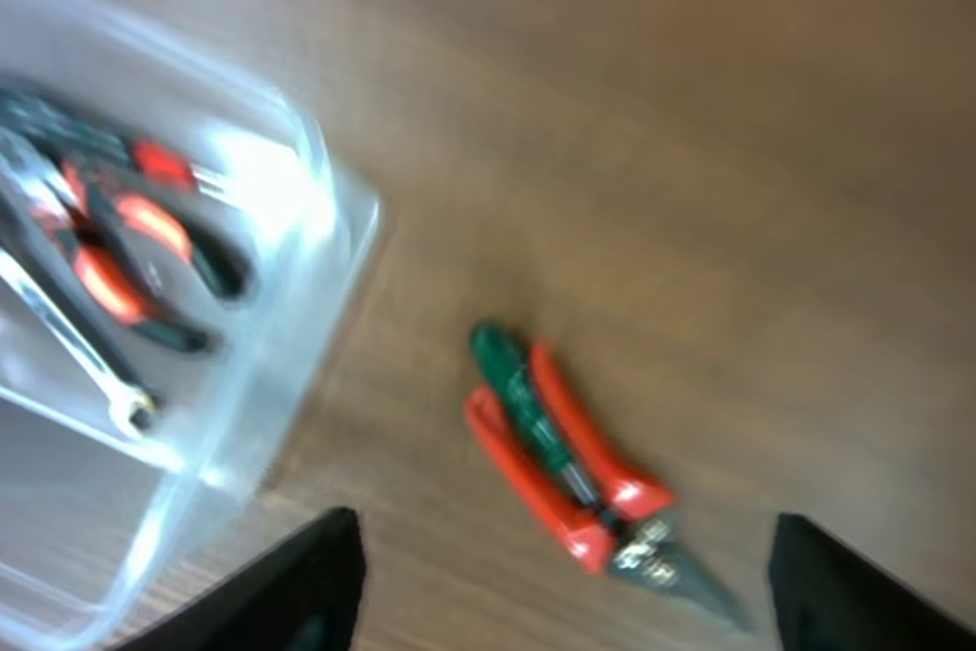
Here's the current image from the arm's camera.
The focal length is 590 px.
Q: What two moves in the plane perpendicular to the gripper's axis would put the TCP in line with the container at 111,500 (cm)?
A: 21.6 to the left, then 11.9 down
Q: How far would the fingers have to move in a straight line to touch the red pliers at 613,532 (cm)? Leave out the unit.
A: 18.7
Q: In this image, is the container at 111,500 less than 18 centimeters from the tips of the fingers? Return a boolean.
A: False
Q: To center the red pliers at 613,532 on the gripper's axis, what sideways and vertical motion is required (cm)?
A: 2.1 to the right, then 12.9 down
